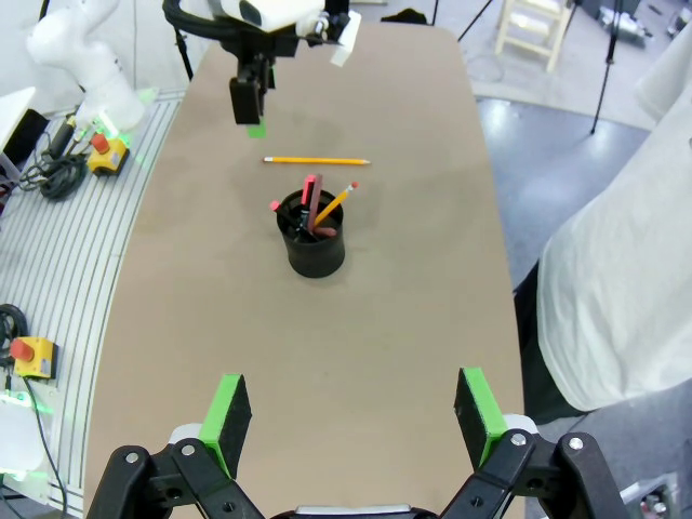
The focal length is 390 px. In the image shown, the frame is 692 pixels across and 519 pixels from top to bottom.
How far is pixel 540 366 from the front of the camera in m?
0.640

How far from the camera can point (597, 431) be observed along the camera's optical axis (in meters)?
1.256

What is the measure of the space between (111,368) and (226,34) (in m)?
0.468

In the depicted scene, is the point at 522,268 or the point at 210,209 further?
the point at 522,268

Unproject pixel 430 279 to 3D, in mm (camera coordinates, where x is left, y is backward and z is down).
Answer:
(-119, -546, 9)

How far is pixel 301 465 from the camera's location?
44.1cm

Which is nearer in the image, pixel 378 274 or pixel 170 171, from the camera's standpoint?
pixel 378 274

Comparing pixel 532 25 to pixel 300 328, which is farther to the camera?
pixel 532 25

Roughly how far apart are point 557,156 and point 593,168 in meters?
0.236

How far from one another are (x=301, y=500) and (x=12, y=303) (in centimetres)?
78.8

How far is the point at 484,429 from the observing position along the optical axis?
10.0 cm

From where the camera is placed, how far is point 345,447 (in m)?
0.451

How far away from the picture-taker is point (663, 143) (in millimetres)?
347

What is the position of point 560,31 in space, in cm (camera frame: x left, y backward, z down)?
(-140.2, -195.4, -158.0)

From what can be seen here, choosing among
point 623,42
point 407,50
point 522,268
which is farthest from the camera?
point 623,42

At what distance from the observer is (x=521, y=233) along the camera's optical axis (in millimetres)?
1676

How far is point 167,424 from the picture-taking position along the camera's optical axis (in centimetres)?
46.0

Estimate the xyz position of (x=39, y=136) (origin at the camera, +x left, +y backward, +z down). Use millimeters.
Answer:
(1002, -941, -444)

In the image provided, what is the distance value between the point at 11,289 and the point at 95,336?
0.320m

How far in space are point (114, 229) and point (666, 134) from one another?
98.5 centimetres

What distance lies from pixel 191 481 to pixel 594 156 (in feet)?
8.062

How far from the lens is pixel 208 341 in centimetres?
51.0

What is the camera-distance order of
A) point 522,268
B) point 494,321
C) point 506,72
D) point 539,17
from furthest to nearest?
point 539,17
point 506,72
point 522,268
point 494,321
